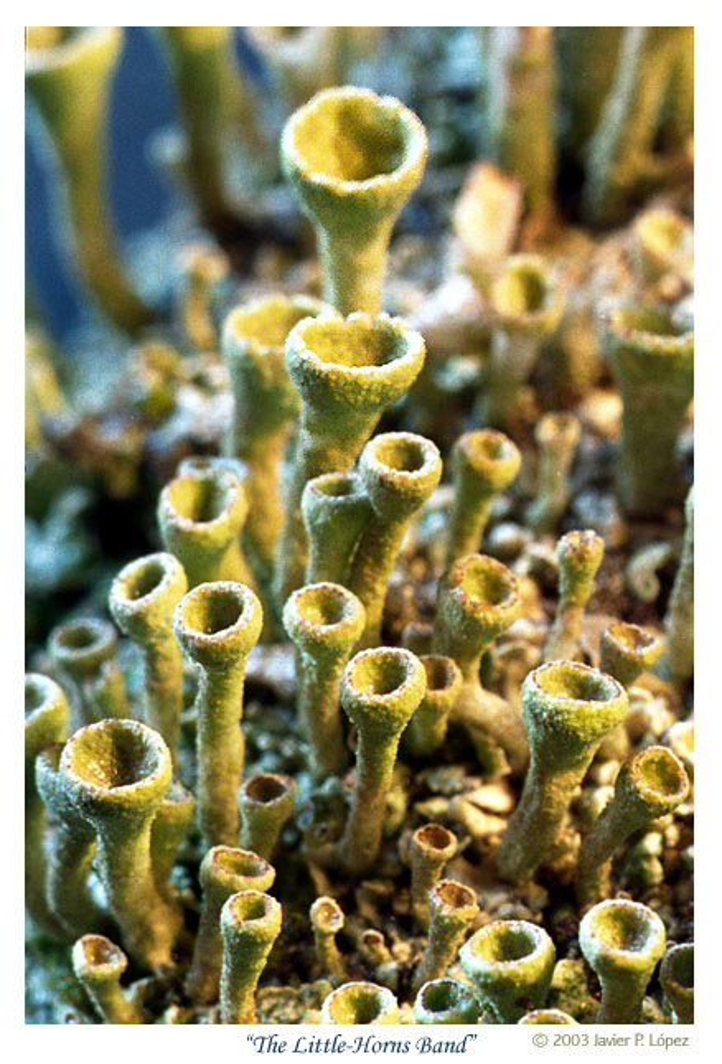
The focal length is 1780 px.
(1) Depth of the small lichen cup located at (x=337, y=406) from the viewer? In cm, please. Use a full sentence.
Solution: The small lichen cup located at (x=337, y=406) is at a depth of 7.1 cm.
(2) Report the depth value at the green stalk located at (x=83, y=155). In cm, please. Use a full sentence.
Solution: The camera depth at the green stalk located at (x=83, y=155) is 11.4 cm.
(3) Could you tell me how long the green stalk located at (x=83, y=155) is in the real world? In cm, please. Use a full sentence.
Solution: The maximum extent of the green stalk located at (x=83, y=155) is roughly 1.8 cm.
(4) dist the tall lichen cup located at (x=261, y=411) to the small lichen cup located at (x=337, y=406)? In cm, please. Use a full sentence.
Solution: The estimated distance from the small lichen cup located at (x=337, y=406) to the tall lichen cup located at (x=261, y=411) is 1.3 cm.
